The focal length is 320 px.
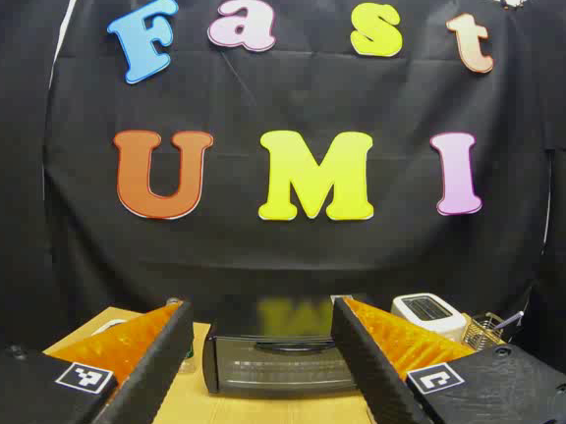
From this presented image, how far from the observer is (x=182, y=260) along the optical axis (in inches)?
33.59

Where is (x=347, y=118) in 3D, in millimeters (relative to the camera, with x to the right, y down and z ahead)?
(192, -307, 868)

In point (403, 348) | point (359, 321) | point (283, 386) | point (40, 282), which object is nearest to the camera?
point (403, 348)

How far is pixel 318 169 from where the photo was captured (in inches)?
33.77

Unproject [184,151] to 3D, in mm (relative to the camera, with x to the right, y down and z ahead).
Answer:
(-280, -189, 839)

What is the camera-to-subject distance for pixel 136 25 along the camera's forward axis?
0.779 m

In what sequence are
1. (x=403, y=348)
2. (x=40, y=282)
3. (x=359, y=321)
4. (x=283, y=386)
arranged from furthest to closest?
(x=40, y=282) > (x=283, y=386) > (x=359, y=321) > (x=403, y=348)

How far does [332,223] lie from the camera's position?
859mm

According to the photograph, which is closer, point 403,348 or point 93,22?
point 403,348

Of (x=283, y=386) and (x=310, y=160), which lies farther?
(x=310, y=160)

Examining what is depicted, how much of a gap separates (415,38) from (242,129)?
0.682m

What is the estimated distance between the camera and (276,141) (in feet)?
2.795

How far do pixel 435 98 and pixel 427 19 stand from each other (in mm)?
362

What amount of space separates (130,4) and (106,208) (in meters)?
0.811

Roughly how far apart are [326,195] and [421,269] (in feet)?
1.274

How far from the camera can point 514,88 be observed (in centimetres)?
77.1

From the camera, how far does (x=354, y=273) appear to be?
86.2 centimetres

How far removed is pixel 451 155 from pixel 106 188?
3.405 feet

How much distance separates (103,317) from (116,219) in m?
0.332

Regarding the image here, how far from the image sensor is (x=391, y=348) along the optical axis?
0.099 metres

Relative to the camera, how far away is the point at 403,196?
0.856 m

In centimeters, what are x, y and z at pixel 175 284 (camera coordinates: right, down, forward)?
(-30.7, 24.7, 85.8)

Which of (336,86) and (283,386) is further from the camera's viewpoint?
(336,86)
